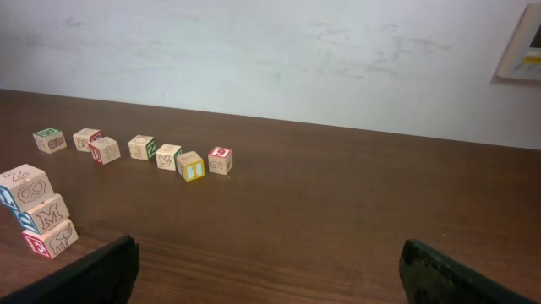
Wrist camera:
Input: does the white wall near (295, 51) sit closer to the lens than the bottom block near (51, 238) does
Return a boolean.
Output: False
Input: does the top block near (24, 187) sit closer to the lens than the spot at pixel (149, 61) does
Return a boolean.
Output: True
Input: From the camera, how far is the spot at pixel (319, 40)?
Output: About 0.536 metres.
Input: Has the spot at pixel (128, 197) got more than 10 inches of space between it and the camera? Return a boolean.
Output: True
